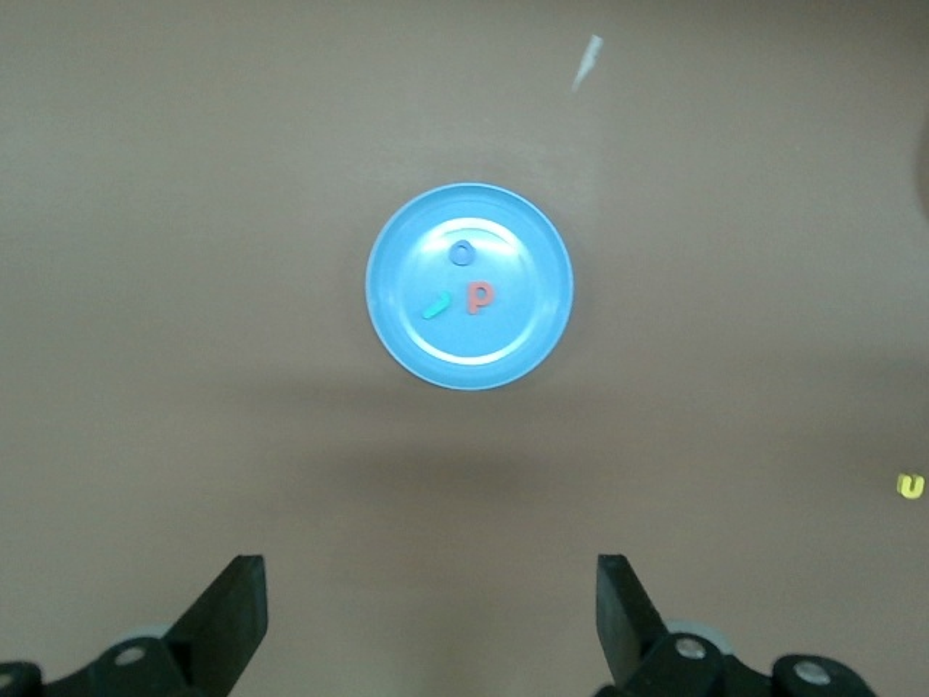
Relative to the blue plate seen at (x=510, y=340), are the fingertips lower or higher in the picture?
lower
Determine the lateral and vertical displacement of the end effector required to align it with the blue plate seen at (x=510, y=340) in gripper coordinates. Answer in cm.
right 5.1 centimetres / up 4.1 centimetres
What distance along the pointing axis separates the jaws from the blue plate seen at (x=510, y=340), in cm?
40.2 centimetres
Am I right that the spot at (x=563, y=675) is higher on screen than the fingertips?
no
